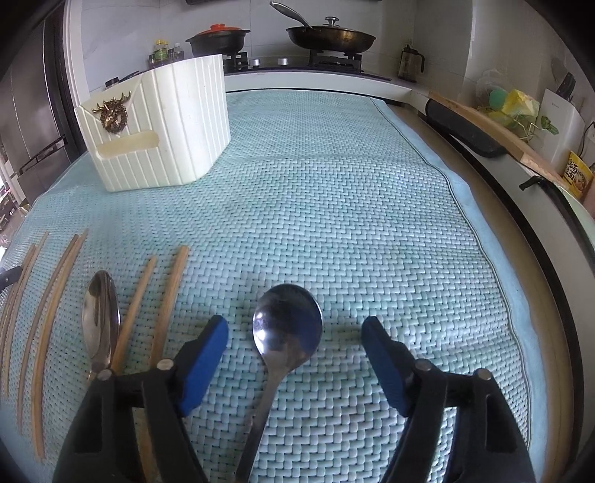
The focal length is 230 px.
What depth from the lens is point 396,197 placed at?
19.8 cm

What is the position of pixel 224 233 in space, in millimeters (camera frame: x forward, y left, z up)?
(164, 52, 17)

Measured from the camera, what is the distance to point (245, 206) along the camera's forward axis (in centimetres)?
18.4

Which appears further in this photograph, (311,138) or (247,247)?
(311,138)

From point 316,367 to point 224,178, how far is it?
0.19 metres

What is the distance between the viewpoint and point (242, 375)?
105 mm

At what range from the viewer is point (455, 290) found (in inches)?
5.27

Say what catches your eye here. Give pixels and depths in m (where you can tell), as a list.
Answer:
- pan [330, 35]
- smaller spoon [100, 319]
- pot [218, 35]
- large steel spoon [287, 332]: 0.106 m
- cream ribbed utensil holder [163, 126]: 0.151 m
- teal woven mat [334, 207]: 0.187 m

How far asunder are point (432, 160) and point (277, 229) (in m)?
0.26

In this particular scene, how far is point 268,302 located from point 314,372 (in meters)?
0.04

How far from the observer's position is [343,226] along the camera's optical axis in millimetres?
173

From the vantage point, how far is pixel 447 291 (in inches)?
5.27

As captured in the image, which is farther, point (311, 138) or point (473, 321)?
point (311, 138)

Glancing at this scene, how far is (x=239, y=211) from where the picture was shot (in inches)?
7.09

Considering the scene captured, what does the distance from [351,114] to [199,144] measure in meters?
0.32

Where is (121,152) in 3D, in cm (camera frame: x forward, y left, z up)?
(16.7, 17.8, 10.8)

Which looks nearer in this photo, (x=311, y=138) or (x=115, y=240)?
(x=115, y=240)

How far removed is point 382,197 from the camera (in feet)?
0.65
